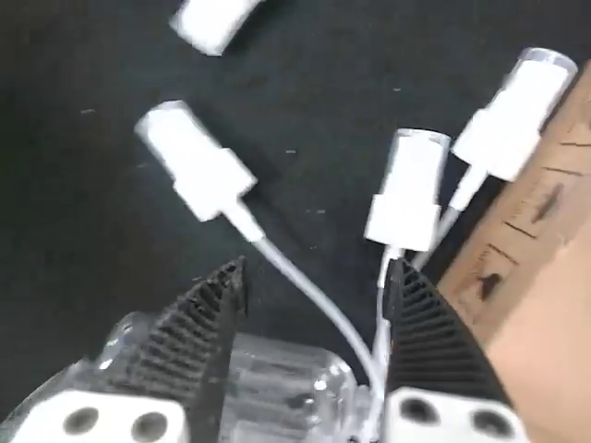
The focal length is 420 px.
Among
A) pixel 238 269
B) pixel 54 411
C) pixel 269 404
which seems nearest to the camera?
pixel 54 411

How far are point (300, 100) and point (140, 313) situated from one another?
0.108 meters

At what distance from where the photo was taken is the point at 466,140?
0.148 m

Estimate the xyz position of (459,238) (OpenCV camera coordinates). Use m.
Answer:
(0.065, 0.009, 0.160)

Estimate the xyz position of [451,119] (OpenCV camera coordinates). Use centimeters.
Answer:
(5.7, -3.4, 14.9)

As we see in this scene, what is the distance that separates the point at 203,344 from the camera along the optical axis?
99 millimetres

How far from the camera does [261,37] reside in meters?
0.143

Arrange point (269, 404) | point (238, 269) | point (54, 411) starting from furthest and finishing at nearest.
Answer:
point (269, 404)
point (238, 269)
point (54, 411)

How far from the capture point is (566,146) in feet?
0.435

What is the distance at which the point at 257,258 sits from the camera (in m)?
0.166

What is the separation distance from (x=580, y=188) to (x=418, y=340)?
6.6 cm

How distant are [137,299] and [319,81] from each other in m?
0.113

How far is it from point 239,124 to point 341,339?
0.314 feet

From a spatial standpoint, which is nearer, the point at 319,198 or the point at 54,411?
the point at 54,411

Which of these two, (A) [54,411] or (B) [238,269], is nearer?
(A) [54,411]

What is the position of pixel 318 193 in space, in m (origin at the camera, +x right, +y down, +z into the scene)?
(0.011, -0.008, 0.157)

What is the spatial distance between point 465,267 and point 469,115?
0.054 meters

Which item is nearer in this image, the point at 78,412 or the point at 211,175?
the point at 78,412

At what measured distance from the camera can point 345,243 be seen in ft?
0.531

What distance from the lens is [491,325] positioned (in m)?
0.124

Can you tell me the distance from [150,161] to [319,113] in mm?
65

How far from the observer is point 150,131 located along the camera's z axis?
0.503ft

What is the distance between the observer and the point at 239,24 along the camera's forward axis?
0.470 ft
